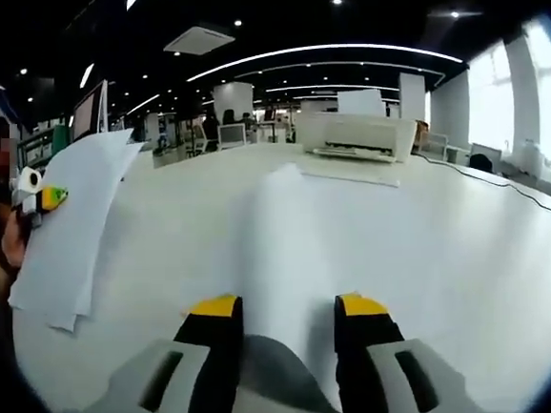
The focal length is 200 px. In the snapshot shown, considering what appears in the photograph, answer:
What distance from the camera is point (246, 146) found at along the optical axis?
1001mm

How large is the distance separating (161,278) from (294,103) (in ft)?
19.199

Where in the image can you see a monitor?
(92,109)

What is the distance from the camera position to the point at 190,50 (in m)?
2.436

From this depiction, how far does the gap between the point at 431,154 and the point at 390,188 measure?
285.9 cm

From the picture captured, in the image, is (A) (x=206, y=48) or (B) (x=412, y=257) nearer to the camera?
(B) (x=412, y=257)

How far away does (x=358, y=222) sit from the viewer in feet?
0.724

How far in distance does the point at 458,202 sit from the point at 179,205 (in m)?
0.485

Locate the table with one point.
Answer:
(477, 252)

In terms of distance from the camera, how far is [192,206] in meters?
0.292

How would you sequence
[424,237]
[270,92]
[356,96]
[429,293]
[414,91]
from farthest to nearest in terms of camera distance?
[270,92]
[414,91]
[356,96]
[424,237]
[429,293]

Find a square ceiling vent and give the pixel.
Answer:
(202, 39)

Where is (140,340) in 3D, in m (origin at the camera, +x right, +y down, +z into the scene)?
(-0.090, 0.087, 0.087)

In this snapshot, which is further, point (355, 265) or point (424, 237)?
point (424, 237)

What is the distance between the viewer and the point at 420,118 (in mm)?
3929

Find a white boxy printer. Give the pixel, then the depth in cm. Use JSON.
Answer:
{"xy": [358, 135], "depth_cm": 61.9}

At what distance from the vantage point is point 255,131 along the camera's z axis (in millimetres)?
3395

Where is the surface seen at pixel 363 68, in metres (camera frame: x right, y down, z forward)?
(2.322, -3.773, 4.122)

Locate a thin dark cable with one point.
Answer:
(504,185)

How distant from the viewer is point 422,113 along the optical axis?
12.624 ft

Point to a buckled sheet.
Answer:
[282,242]

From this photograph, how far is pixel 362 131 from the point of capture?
59.6 cm

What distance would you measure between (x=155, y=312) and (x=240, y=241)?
0.110m
